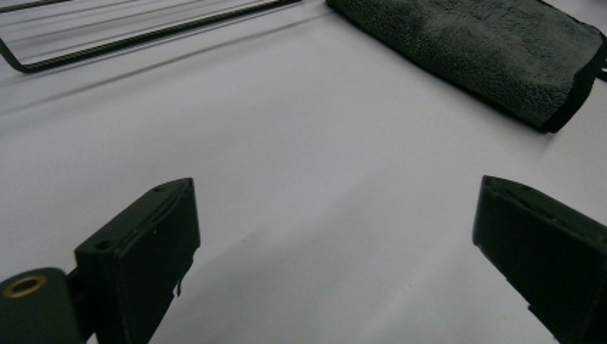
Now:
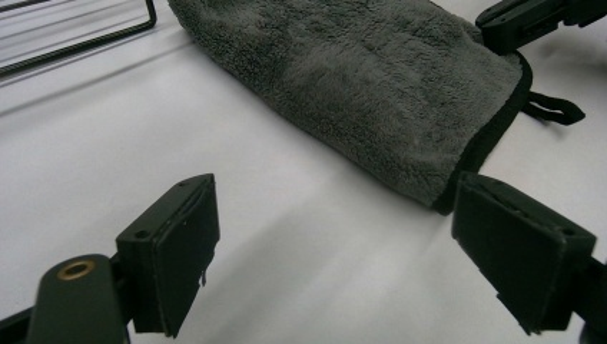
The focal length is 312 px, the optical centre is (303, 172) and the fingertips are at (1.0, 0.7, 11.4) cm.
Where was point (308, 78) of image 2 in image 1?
[442, 31]
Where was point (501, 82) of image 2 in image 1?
[586, 45]
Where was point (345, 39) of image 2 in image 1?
[457, 11]
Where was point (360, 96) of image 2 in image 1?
[485, 44]
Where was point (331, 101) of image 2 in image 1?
[463, 46]
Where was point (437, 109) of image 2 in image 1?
[539, 60]
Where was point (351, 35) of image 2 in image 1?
[461, 8]
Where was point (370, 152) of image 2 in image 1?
[500, 79]
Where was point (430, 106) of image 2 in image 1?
[533, 57]
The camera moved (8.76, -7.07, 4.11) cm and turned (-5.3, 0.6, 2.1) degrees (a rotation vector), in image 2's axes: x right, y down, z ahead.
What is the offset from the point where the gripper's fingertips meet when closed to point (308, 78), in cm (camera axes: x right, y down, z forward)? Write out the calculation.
Match in image 1: (442, 31)
Lens distortion: small
With the camera's turn undone = (442, 31) rotated by (5.3, -0.6, -2.1) degrees = (439, -10)
Disparity in x = 439 - 308 = 131 px
Pixels from centre = 439 - 303 = 136 px
Depth = (focal length · move right - pixels from centre · move ahead) / disparity = (312 · 8.76 - 136 · 4.11) / 131 = (2733.12 - 558.96) / 131 = 2174.16 / 131 = 16.6 cm
Right of the camera = (x - centre x) · depth / focal length = (308 - 303) · 16.6 / 312 = 0.3 cm
Down from the camera = (y - centre y) · depth / focal length = (78 - 172) · 16.6 / 312 = -5.0 cm
Offset = (right, down, depth) - fingertips = (0.3, -5.0, 16.6) - (1.0, 0.7, 11.4) = (-0.7, -5.7, 5.2) cm
Between the fingers? no
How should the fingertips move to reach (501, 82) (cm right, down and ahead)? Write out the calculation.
Match in image 1: (586, 45)
Lens distortion: small
With the camera's turn undone = (586, 45) rotated by (5.3, -0.6, -2.1) degrees = (587, 1)
Disparity in x = 587 - 501 = 86 px
Pixels from centre = 587 - 303 = 284 px
Depth = (focal length · move right - pixels from centre · move ahead) / disparity = (312 · 8.76 - 284 · 4.11) / 86 = (2733.12 - 1167.24) / 86 = 1565.88 / 86 = 18.2 cm
Right of the camera = (x - centre x) · depth / focal length = (501 - 303) · 18.2 / 312 = 11.5 cm
Down from the camera = (y - centre y) · depth / focal length = (82 - 172) · 18.2 / 312 = -5.2 cm
Offset = (right, down, depth) - fingertips = (11.5, -5.2, 18.2) - (1.0, 0.7, 11.4) = (10.5, -5.9, 6.8) cm
Between the fingers? no
